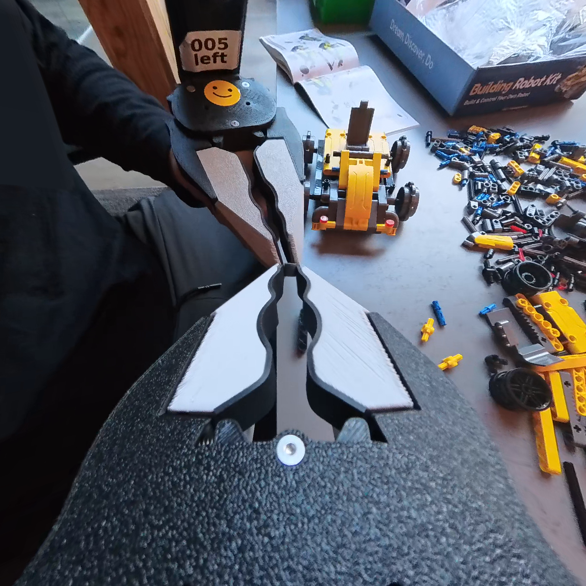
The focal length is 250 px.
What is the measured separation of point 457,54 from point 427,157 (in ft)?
0.47

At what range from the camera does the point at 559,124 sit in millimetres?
362

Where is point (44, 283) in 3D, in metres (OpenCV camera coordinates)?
(-0.188, -0.007, 0.186)

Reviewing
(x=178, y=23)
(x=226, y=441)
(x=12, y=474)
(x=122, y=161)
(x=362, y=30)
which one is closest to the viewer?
(x=226, y=441)

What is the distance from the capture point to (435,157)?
33.2cm

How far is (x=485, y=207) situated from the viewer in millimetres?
285

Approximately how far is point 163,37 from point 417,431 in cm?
116.2

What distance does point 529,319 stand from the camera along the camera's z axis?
0.22m

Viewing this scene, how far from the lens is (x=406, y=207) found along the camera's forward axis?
257mm

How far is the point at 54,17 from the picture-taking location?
223.1 centimetres

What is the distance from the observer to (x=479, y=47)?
1.200ft

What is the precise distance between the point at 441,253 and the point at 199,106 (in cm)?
25.7

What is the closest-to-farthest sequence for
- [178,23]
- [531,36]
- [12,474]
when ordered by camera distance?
[178,23]
[12,474]
[531,36]

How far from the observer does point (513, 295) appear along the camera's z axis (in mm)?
232

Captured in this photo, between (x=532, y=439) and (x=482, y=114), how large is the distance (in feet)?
1.44

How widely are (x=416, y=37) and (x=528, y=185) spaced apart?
297mm

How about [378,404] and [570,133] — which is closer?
[378,404]

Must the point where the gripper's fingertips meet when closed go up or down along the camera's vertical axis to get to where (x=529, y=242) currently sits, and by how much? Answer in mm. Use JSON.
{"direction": "up", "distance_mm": 40}

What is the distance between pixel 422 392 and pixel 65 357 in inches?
9.51

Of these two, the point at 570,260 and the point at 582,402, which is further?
the point at 570,260

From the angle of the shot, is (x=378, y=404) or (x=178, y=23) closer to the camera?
(x=378, y=404)

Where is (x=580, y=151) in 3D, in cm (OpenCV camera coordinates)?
(36.3, -17.8, 31.1)

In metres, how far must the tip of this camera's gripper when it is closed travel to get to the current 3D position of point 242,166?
0.08

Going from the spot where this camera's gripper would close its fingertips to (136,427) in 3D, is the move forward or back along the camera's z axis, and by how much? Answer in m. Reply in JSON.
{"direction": "back", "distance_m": 0.094}

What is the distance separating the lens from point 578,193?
292mm

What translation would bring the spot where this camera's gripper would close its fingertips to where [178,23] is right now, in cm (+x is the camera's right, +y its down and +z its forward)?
(-6.6, -14.2, -1.1)

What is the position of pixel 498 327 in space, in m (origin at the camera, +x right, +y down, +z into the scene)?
(0.178, 0.030, 0.214)
